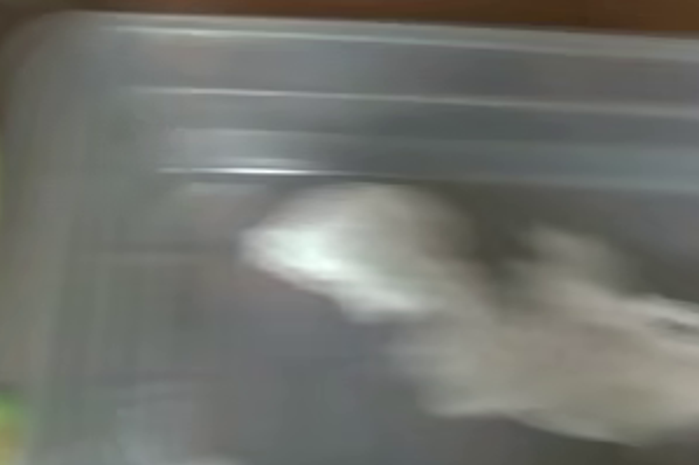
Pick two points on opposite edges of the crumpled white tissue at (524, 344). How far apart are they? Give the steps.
Actual size ≈ 7.2 cm
Endpoints: (504, 417), (558, 228)
Apparent size = √((558 - 504)² + (417 - 228)²) = 197 px
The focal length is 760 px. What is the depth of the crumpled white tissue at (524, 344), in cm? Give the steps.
Depth = focal length × actual size / apparent size = 760 × 7.2 / 197 = 27.8 cm
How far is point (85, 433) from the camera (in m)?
0.26
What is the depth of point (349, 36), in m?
0.20
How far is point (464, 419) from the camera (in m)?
0.27
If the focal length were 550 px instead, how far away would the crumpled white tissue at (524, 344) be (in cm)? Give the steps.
Depth = focal length × actual size / apparent size = 550 × 7.2 / 197 = 20.1 cm
